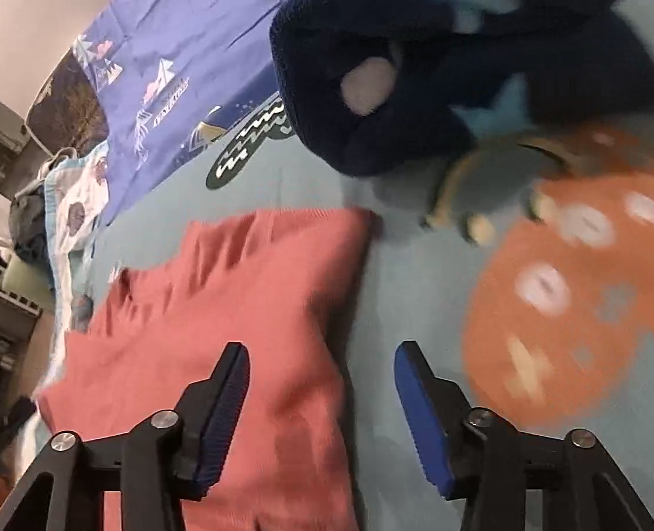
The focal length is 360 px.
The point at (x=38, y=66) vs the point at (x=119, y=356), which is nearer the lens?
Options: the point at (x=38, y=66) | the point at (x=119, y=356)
the point at (x=119, y=356)
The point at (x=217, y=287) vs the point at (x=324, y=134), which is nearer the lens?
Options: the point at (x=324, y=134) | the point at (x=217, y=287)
the point at (x=324, y=134)
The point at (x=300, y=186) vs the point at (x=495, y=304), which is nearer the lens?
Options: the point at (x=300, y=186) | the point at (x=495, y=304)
the point at (x=495, y=304)
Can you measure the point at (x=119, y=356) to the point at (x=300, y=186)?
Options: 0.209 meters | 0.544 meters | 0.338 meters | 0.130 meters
0.209 meters
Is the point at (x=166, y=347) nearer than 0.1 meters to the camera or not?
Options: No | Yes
No
